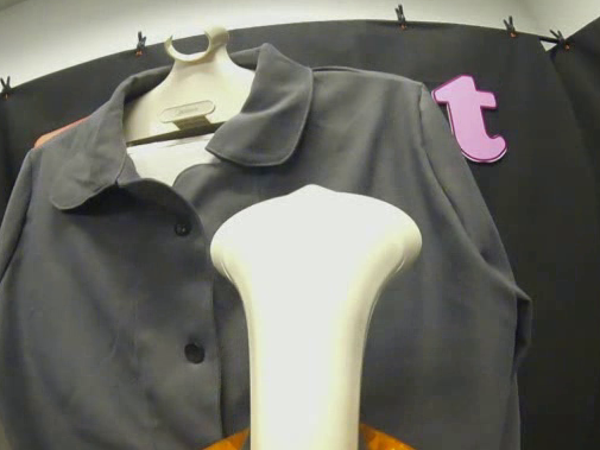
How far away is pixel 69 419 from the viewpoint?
241mm

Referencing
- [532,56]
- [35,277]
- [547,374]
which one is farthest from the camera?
[532,56]

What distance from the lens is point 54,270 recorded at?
28.2cm

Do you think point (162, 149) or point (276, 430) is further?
point (162, 149)

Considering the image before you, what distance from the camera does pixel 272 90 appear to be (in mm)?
307

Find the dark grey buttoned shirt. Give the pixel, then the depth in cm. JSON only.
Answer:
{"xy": [100, 324], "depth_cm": 26.6}

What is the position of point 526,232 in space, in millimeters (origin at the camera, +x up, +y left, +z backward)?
(-5, -603, -913)

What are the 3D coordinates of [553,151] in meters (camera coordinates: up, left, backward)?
(0.267, -0.723, -0.935)

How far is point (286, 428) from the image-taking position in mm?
99

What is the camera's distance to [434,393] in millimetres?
228

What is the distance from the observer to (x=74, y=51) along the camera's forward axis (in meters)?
1.131

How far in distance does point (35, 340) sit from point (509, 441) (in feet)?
1.294

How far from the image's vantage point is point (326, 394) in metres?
0.106

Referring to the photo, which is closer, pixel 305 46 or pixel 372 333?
pixel 372 333

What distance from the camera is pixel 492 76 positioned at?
1.017 metres

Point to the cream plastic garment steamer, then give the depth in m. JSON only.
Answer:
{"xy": [304, 395], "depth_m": 0.105}

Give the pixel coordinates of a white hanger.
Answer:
[193, 93]

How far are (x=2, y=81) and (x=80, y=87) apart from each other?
0.475 metres

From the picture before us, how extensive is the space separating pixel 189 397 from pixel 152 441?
0.062 meters

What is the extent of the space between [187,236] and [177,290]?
44mm
